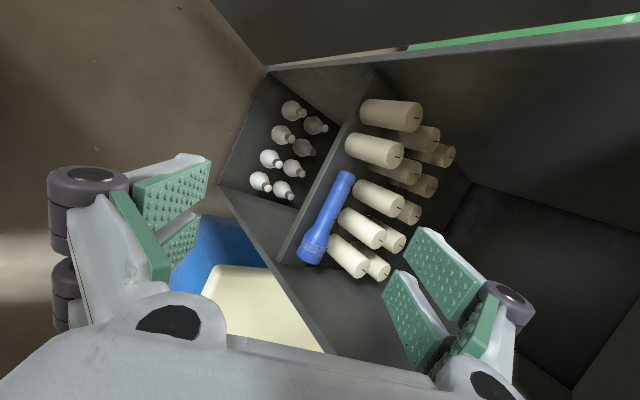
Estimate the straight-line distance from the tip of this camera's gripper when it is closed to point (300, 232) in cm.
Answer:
27.9

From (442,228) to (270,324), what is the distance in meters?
0.590

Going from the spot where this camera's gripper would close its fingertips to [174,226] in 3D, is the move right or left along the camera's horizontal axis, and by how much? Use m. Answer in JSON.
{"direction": "left", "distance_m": 0.058}

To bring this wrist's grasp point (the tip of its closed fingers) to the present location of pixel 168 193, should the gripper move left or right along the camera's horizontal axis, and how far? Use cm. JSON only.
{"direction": "left", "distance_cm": 4.6}

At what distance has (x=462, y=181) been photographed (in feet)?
2.262

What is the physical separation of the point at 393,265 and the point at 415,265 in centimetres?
56.7

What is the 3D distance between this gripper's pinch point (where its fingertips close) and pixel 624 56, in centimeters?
28.1

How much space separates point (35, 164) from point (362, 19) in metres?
0.707

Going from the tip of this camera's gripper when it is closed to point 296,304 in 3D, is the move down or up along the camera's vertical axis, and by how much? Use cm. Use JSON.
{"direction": "down", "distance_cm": 12.9}

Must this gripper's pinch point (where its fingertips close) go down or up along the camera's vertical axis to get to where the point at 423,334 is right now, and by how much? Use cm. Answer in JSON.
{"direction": "down", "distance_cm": 3.9}

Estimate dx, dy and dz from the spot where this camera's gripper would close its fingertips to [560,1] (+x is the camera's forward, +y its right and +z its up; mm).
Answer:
(41, 182, 164)

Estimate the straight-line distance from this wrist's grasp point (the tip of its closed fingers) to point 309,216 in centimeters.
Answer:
27.3

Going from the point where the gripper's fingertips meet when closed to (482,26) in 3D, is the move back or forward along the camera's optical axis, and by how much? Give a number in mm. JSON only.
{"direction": "forward", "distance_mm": 86}

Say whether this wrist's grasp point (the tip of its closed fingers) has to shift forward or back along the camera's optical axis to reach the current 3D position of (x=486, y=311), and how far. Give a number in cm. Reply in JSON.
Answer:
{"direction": "back", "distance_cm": 5.8}

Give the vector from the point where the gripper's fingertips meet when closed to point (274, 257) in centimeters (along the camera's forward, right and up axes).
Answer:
(29.4, -7.6, -8.5)

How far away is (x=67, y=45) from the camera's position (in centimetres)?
45.8

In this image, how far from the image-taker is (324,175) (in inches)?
15.14

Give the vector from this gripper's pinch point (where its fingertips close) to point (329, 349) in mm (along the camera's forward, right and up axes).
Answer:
(145, 18, -156)

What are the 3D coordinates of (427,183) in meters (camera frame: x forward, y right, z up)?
(0.407, 0.189, 0.029)

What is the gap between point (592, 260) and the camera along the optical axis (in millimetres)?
521
